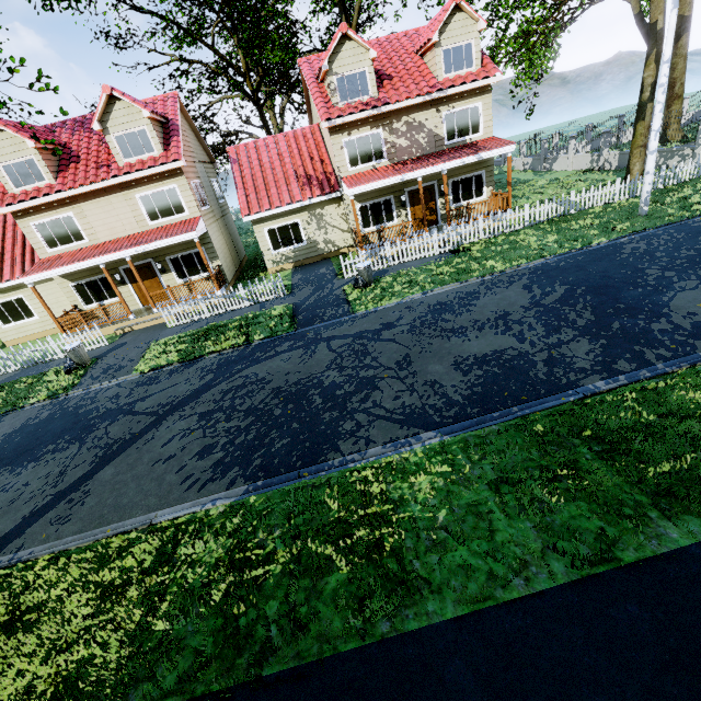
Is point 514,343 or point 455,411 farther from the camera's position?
point 514,343

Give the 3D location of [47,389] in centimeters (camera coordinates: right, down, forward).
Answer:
(-1146, 147, 1327)

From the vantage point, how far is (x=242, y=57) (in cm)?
2955

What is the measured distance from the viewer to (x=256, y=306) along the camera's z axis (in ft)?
52.0

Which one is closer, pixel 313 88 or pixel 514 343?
pixel 514 343

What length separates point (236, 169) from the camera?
18859 millimetres

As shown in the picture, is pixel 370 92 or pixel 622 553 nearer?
pixel 622 553

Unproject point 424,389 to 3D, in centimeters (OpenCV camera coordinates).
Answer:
(168, 88, 798)

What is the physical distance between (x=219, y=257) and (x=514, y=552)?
1814 centimetres

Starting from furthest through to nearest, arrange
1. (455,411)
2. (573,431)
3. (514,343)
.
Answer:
(514,343) > (455,411) > (573,431)

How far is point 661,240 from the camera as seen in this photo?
12031 mm

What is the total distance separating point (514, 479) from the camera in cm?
542

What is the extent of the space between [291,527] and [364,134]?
17318 millimetres

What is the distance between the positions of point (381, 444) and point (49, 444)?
31.1 ft

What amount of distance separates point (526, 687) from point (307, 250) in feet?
62.2

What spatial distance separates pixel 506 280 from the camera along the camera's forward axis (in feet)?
39.8

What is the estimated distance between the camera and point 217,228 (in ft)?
64.6

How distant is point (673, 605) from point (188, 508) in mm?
6966

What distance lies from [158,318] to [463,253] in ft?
47.7

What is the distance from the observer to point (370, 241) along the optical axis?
17.3 meters

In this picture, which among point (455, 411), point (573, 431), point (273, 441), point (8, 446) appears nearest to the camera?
point (573, 431)

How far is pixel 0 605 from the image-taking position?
18.3 feet

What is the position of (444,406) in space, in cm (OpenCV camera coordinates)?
(196, 118, 732)
